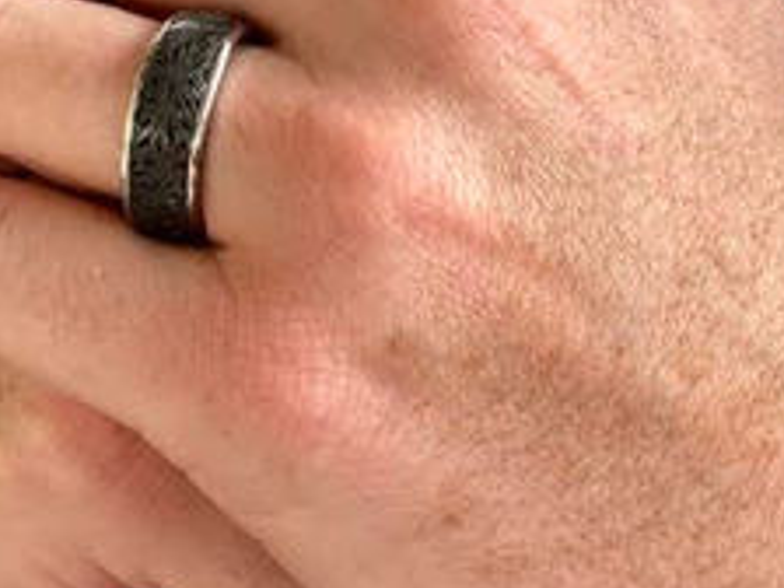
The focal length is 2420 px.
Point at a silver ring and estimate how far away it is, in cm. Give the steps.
Pixel: (173, 124)
Edges: (152, 236), (197, 12)
Span in the image = √((197 - 152)² + (236 - 12)²) = 228 px
True span ≈ 2.2 cm
Depth = focal length · true span / span in the image = 2420 · 2.2 / 228 = 23.4 cm
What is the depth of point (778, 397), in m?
0.241
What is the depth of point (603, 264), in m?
0.236
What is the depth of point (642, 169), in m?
0.239
